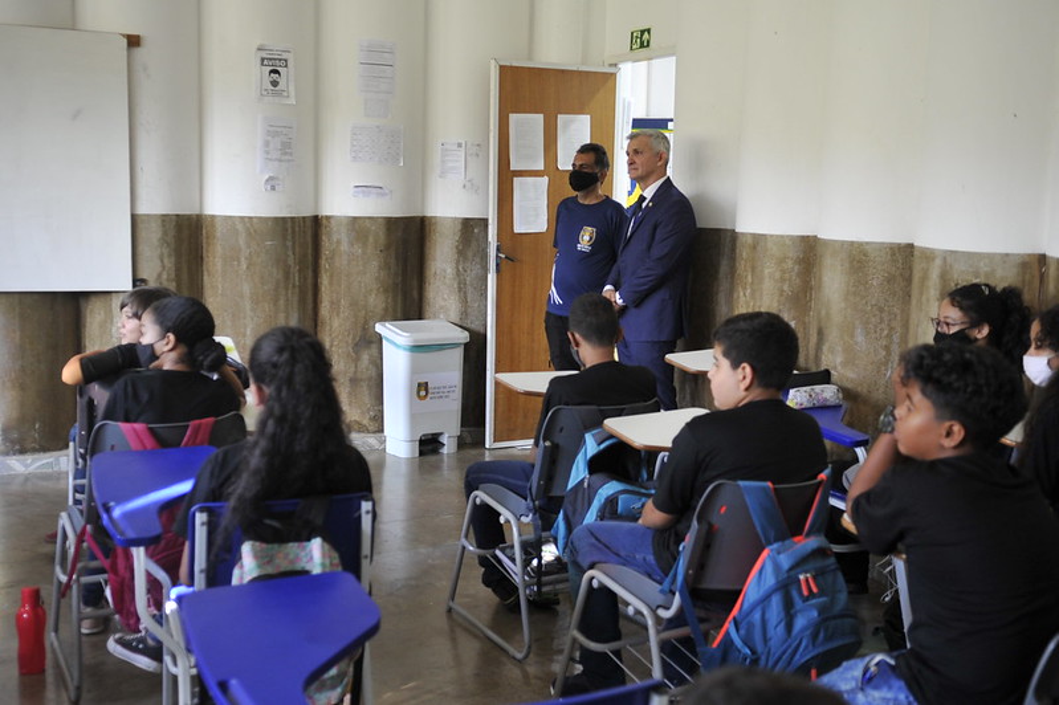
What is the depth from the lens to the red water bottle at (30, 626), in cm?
329.5
